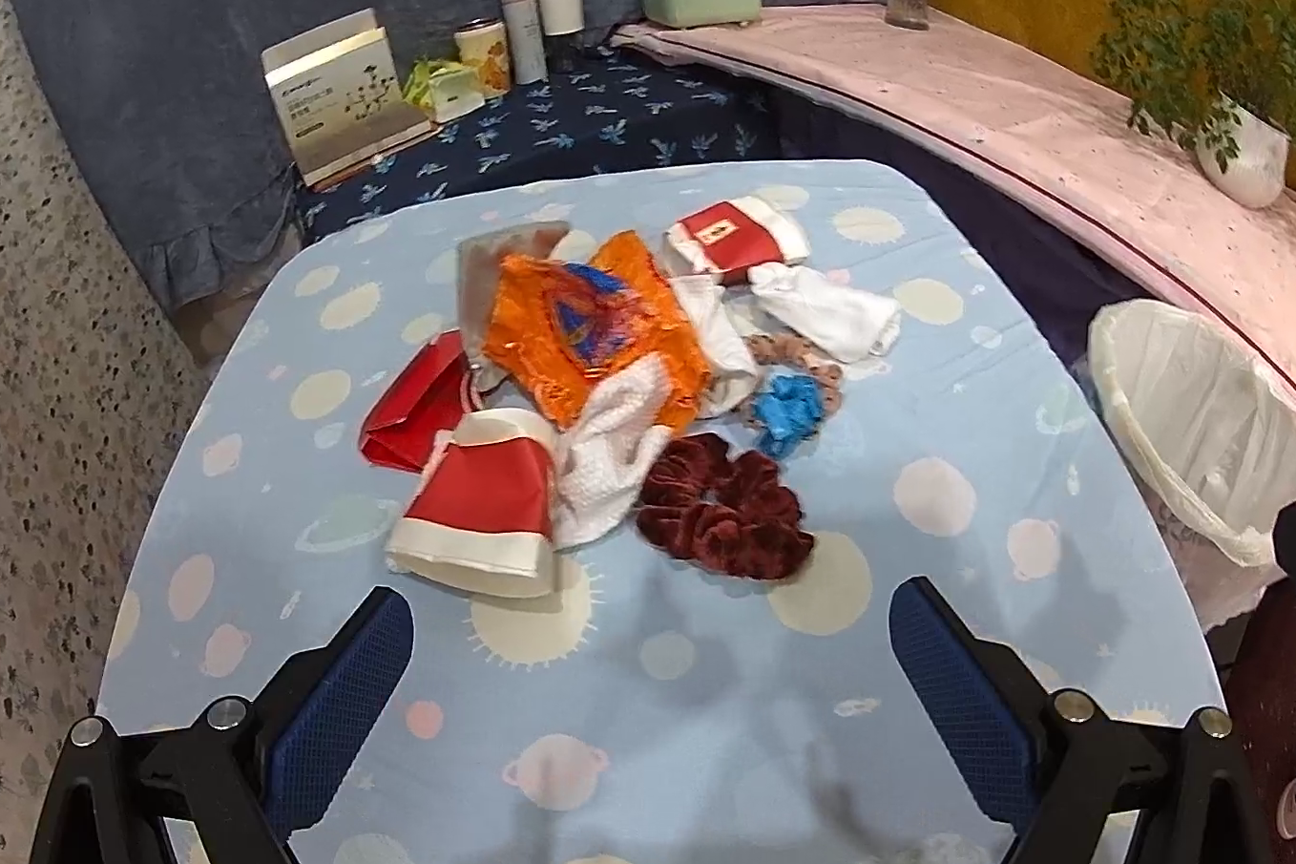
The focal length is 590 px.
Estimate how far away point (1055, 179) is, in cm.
44.6
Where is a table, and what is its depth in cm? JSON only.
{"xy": [664, 795], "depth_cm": 20.4}
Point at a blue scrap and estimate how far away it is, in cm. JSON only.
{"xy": [788, 410], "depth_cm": 29.5}
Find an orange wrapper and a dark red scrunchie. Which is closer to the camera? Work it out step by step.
Orange wrapper: at (592, 338), depth ~ 31.4 cm
Dark red scrunchie: at (726, 506), depth ~ 27.2 cm
Depths: 27.2 < 31.4
Closer to the camera: dark red scrunchie
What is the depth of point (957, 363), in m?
0.35
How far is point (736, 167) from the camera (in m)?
0.55
